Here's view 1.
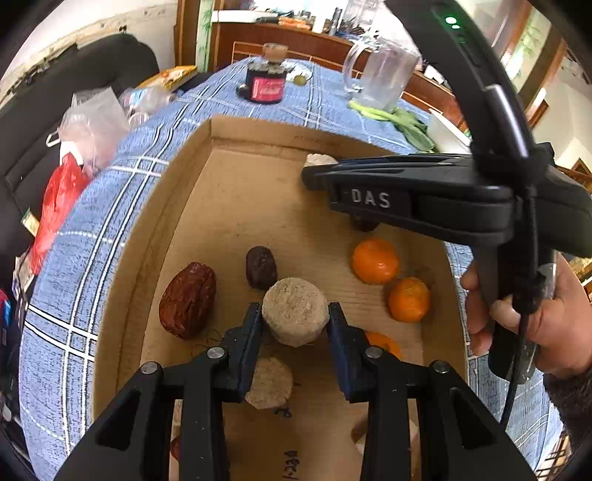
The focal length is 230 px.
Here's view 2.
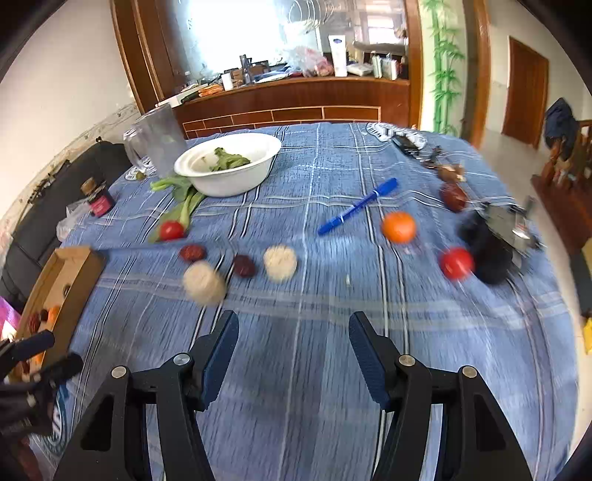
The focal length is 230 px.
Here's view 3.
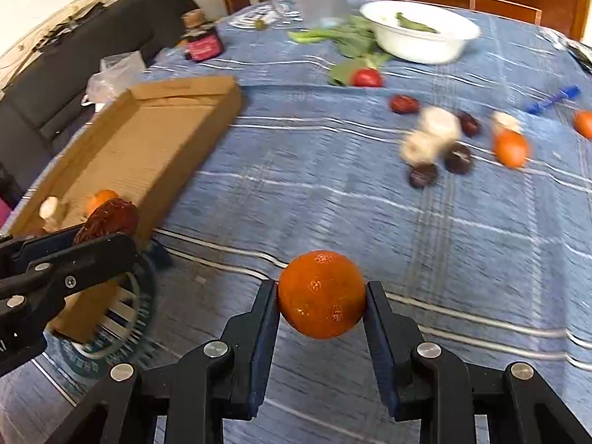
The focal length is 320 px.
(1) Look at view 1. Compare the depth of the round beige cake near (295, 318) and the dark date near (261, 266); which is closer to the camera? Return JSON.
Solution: {"estimate": "round beige cake"}
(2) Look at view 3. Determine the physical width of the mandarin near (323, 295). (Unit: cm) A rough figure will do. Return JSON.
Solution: {"estimate_cm": 3}
